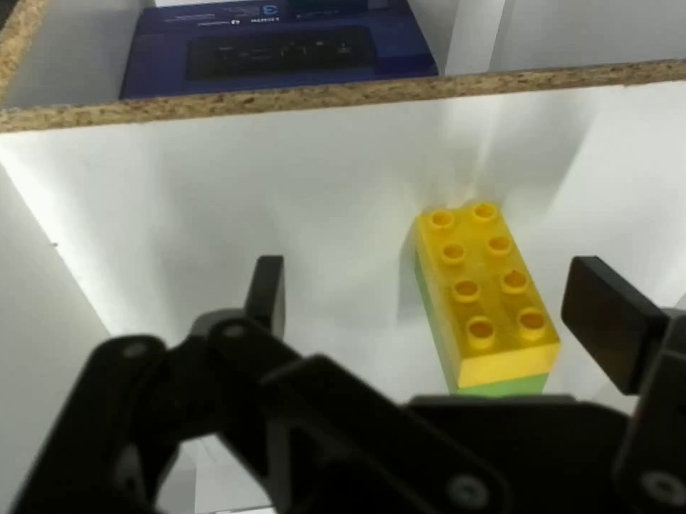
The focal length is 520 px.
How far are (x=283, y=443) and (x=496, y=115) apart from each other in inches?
4.98

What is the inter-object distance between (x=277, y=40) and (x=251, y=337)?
0.844ft

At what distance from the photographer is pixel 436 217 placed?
7.78 inches

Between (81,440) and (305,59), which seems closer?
(81,440)

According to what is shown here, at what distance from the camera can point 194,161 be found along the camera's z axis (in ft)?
0.557

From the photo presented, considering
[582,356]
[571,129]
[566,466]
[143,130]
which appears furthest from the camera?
[582,356]

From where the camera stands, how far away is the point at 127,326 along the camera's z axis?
231mm

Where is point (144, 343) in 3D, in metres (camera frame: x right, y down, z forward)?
(-0.040, 0.018, 0.105)

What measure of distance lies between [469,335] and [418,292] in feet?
0.249

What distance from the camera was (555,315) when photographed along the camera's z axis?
0.264 meters

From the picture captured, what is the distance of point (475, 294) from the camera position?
0.563 ft

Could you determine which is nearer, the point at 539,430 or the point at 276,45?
the point at 539,430

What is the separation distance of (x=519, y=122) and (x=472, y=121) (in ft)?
0.054

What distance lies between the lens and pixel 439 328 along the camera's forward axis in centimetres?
18.9

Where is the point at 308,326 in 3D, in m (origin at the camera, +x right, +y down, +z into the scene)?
(-0.016, 0.033, 0.247)

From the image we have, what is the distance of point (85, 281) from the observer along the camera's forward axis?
205 millimetres

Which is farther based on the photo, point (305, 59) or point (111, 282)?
point (305, 59)

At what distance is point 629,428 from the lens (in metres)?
0.077

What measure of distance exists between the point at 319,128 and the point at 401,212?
0.050 metres

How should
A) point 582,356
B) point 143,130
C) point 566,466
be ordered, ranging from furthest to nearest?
1. point 582,356
2. point 143,130
3. point 566,466

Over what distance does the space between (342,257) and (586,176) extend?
3.83 inches

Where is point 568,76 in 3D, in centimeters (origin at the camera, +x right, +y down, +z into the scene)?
(7.3, -5.9, 17.1)

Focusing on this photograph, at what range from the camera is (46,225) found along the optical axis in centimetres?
18.1
